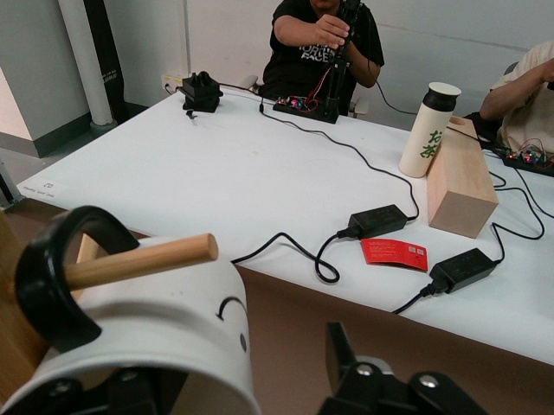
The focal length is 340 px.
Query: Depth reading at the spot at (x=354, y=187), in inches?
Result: 30.2 inches.
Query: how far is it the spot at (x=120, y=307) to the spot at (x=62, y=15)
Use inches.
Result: 86.5 inches.
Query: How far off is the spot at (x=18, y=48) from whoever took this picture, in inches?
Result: 63.4 inches.
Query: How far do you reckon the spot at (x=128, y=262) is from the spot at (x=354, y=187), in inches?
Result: 27.3 inches.
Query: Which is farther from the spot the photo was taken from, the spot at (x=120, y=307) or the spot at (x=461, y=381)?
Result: The spot at (x=461, y=381).
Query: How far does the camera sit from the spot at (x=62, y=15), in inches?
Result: 68.2 inches.
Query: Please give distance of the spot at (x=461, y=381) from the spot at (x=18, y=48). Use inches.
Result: 84.8 inches.
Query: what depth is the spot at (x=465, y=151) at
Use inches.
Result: 30.1 inches.
